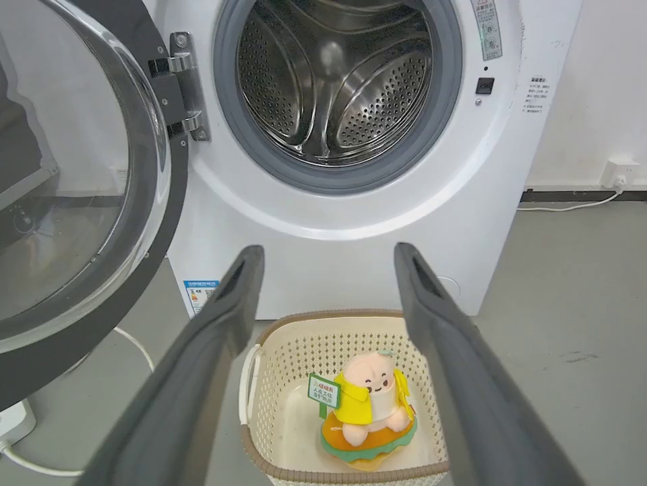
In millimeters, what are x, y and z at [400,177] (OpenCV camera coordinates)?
(124, -106, 525)

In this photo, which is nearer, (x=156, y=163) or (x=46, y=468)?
(x=156, y=163)

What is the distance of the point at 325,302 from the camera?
2.174ft

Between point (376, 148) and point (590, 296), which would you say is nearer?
point (376, 148)

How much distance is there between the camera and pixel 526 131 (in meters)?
0.456

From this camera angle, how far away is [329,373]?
0.606 meters

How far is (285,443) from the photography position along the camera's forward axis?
519mm

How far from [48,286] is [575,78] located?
127.1 centimetres

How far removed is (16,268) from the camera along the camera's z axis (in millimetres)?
318

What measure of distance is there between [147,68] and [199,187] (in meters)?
0.189

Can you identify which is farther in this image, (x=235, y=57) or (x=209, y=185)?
(x=209, y=185)

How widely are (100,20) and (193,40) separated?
0.134 m

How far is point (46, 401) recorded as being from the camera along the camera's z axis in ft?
1.964

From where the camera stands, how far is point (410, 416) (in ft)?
1.519

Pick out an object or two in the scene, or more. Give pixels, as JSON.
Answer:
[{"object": "washing machine door", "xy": [31, 196]}]

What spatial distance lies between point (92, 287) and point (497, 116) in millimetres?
542

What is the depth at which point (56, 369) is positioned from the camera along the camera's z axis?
13.98 inches

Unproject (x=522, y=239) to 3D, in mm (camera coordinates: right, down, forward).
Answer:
(598, -10, 962)
